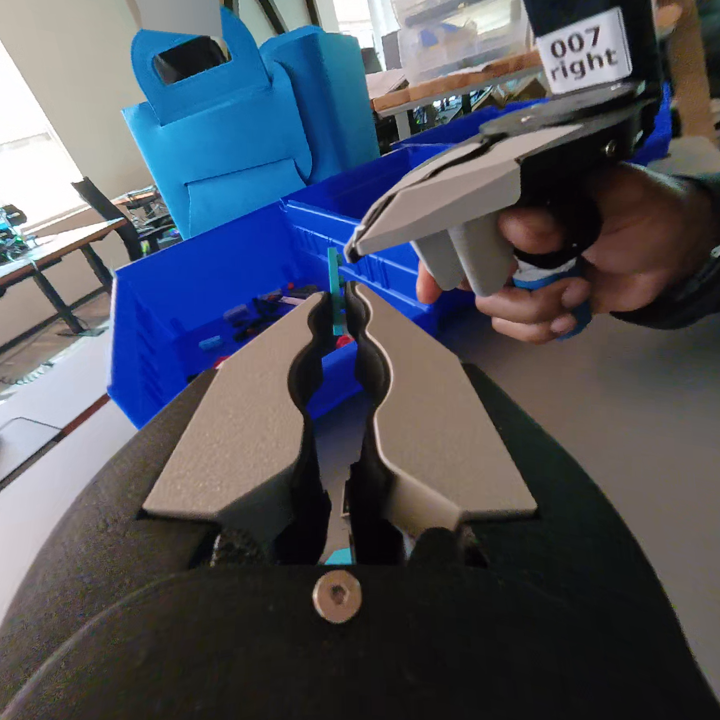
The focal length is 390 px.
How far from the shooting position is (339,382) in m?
0.271

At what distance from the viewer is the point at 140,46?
1.459ft

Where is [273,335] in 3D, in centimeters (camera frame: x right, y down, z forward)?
(-2.4, -0.7, 10.6)

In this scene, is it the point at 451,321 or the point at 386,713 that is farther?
the point at 451,321

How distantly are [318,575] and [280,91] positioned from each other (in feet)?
1.831

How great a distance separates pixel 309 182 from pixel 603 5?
423 millimetres

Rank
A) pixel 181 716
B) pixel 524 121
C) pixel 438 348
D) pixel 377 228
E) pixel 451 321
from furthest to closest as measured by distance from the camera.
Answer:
1. pixel 451 321
2. pixel 524 121
3. pixel 377 228
4. pixel 438 348
5. pixel 181 716

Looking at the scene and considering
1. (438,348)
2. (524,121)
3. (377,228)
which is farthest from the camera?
(524,121)

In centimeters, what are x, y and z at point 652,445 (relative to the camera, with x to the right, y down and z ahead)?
(15.8, 4.4, 22.7)

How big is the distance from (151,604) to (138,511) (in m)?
0.018

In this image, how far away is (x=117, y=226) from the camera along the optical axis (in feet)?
6.633

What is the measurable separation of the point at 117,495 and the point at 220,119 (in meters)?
0.570

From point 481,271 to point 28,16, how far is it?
16.431ft

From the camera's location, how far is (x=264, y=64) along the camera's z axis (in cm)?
45.1

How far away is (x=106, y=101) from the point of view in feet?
11.918

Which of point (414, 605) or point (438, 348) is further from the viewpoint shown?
point (438, 348)

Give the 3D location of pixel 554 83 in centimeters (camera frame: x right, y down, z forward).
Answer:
(10.3, -14.9, 20.5)

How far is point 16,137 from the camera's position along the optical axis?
121.29 inches

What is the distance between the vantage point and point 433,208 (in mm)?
139

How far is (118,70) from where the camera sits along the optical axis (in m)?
3.691

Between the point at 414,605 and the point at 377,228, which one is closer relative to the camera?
the point at 414,605

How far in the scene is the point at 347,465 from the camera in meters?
0.262

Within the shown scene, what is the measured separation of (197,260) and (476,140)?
1.174ft
